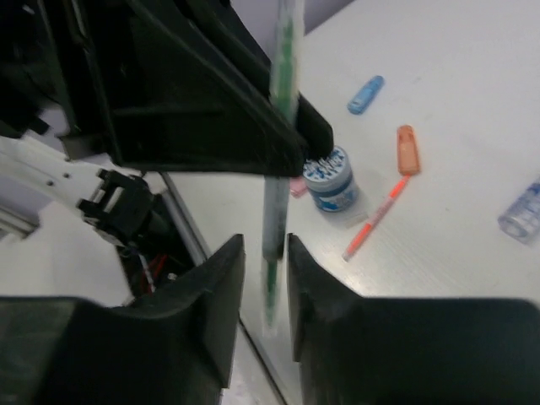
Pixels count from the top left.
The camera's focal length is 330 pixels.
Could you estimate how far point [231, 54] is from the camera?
about 13.0 cm
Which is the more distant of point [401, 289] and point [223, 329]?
point [401, 289]
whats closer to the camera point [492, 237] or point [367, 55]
point [492, 237]
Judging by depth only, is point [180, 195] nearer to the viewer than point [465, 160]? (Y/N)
N
